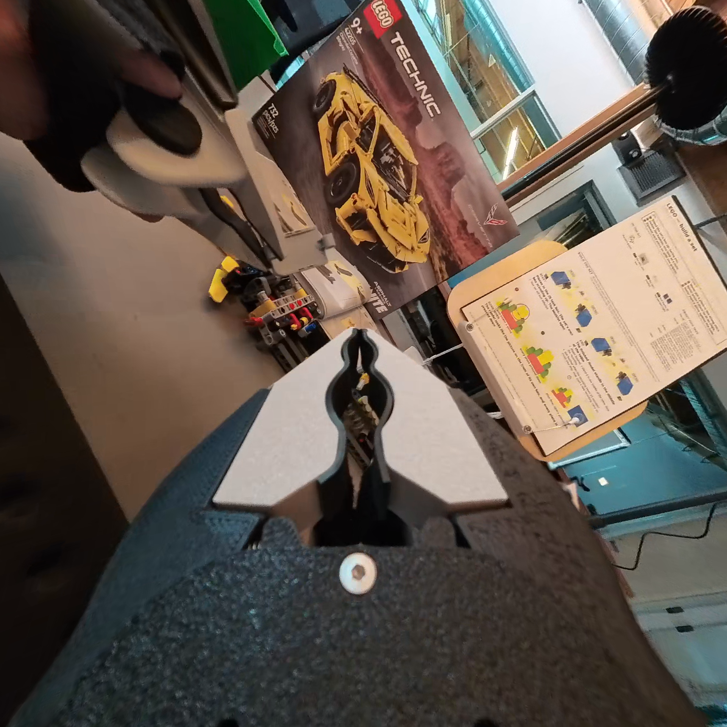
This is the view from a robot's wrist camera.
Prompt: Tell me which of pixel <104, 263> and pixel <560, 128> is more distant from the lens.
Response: Pixel <560, 128>

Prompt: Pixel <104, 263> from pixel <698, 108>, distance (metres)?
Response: 2.012 metres

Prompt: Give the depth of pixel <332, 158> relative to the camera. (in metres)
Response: 0.479 metres

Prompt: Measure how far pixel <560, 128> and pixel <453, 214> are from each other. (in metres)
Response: 3.908 metres

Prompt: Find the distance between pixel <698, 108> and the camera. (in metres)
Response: 1.193 metres

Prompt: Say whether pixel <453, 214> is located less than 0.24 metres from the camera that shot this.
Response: No

